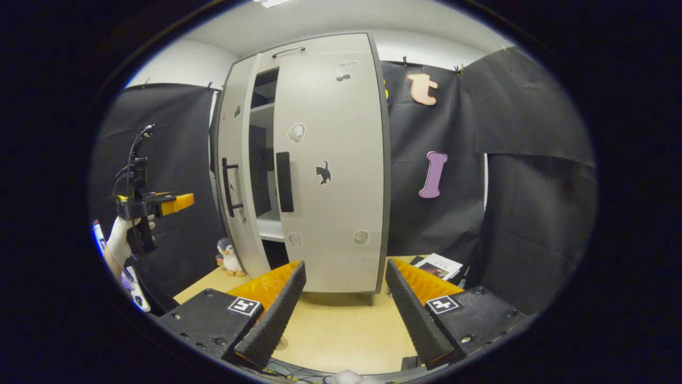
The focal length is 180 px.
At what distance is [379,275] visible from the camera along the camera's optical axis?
434 mm

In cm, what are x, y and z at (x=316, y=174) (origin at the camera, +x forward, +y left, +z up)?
(36.1, 5.4, 5.3)

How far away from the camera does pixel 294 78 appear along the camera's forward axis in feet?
1.04

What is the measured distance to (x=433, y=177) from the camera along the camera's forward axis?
856mm

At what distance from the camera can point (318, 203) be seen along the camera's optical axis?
37.9 centimetres

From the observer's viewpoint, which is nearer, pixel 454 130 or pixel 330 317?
pixel 330 317

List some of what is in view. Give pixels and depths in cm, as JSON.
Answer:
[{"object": "cabinet", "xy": [319, 160], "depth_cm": 35.5}]

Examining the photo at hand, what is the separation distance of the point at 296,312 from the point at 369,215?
50.1cm

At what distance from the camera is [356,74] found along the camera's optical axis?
1.027 ft

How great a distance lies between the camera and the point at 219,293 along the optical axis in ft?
0.21

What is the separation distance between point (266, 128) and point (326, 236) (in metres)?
0.60

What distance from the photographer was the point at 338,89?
322 millimetres

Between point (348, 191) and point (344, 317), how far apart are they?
19.16 inches

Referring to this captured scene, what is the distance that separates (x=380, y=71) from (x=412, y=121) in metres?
0.58

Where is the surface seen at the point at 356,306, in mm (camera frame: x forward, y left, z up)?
(496, -54, -451)

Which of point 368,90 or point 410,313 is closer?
point 410,313

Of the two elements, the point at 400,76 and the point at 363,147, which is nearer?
the point at 363,147

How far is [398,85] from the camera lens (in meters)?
0.76
